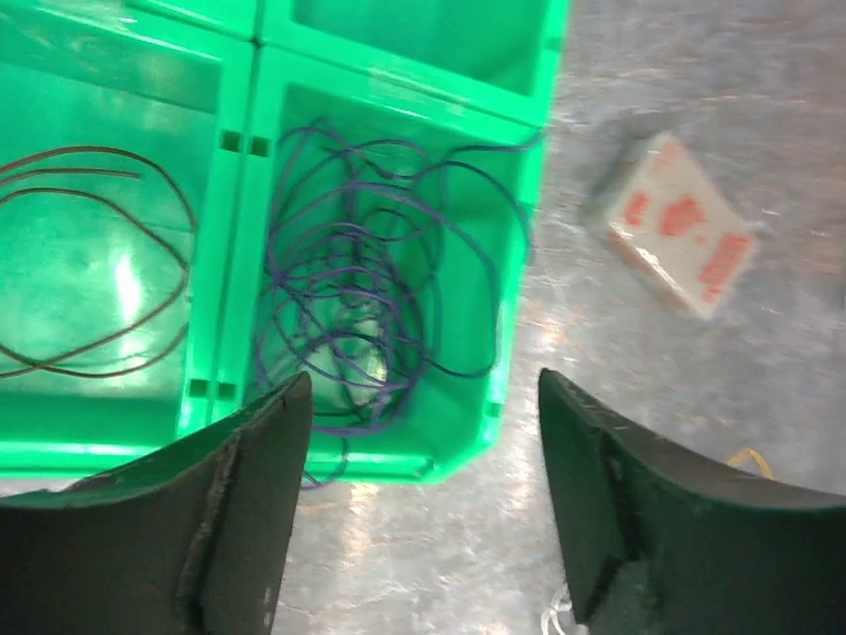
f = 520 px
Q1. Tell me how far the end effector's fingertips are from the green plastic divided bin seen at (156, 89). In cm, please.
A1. That's about 17.7 cm.

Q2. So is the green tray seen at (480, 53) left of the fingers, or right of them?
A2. Easy: right.

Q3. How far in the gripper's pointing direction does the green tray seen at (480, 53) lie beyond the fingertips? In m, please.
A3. Around 0.191 m to go.

